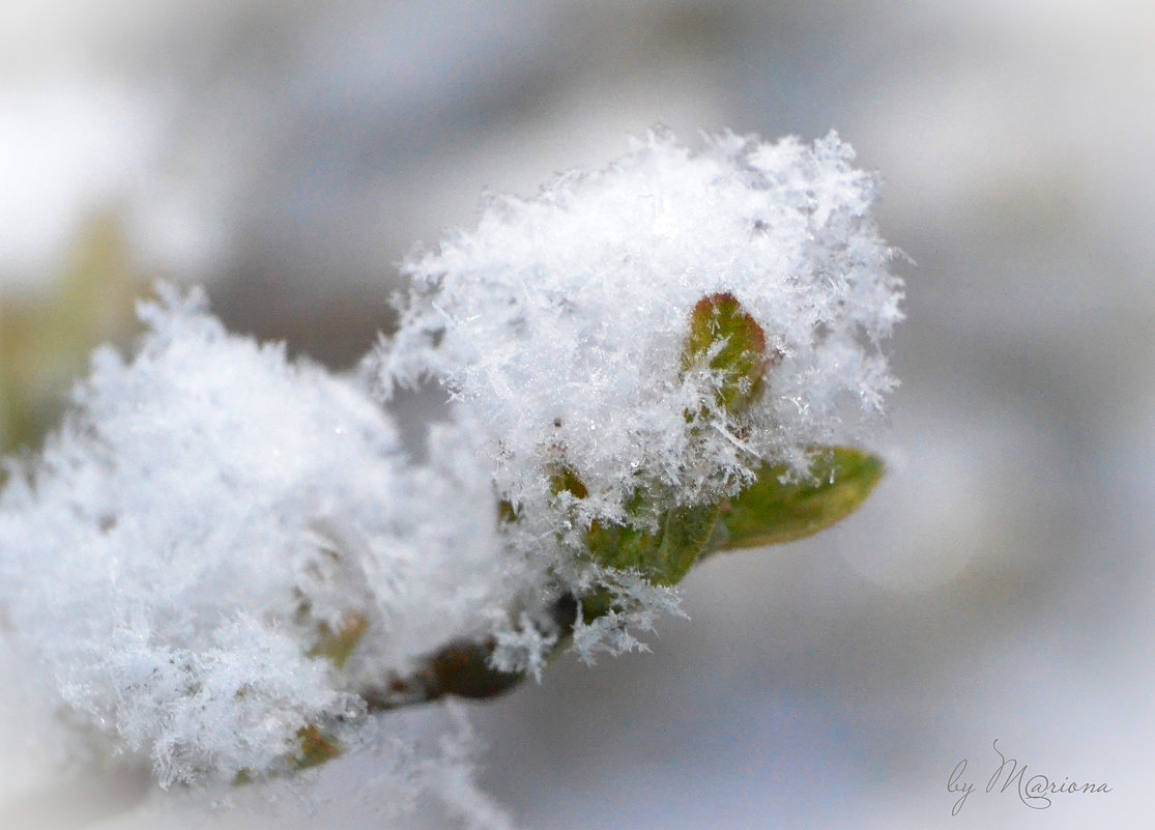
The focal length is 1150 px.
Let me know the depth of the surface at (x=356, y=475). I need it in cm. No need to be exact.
8
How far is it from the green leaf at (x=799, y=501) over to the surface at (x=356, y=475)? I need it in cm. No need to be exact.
3
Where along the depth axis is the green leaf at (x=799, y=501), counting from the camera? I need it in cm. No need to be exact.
7
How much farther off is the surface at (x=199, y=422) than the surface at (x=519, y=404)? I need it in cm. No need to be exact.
2
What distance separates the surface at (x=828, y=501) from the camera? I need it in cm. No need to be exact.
7
